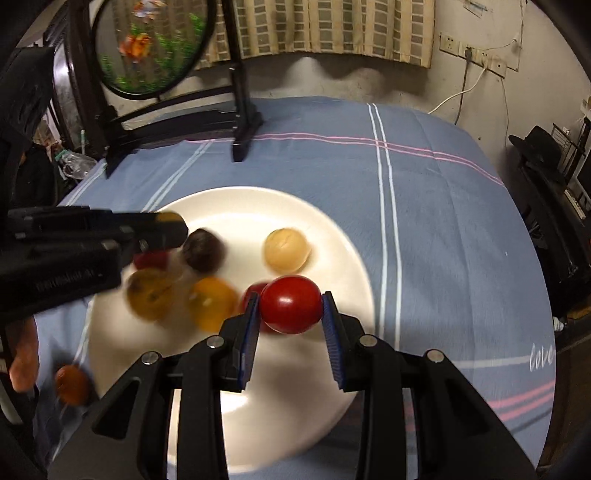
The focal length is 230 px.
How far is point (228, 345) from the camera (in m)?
0.074
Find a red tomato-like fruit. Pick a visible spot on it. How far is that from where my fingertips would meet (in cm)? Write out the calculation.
Where the fingertips would meet: pixel (294, 304), depth ≈ 12.9 cm
Red tomato-like fruit: pixel (290, 305), depth ≈ 10.6 cm
Forward = object depth - fingertip depth = 10.6 - 12.9 = -2.3 cm
Right of the fingertips ≈ -0.2 cm
Down from the fingertips ≈ -0.6 cm
Distance = sqrt(forward^2 + right^2 + down^2) = sqrt((-2.3)^2 + (-0.2)^2 + (-0.6)^2) = 2.4 cm
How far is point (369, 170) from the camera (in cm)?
26.6
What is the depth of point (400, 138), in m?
0.309
